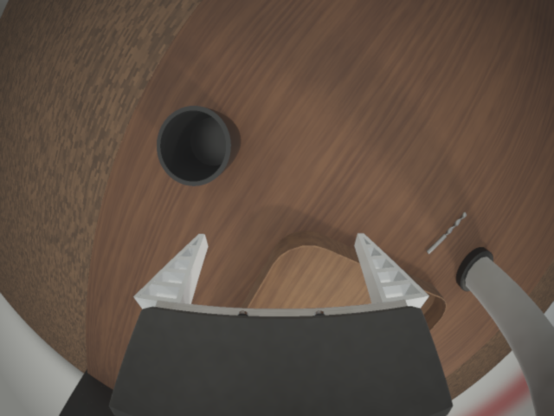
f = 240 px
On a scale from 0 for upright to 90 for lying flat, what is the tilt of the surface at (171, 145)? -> About 1 degree
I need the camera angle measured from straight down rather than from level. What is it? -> About 19 degrees
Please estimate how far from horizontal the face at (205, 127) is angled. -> About 0 degrees
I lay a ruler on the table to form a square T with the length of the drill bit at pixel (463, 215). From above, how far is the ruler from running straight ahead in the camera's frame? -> About 46 degrees
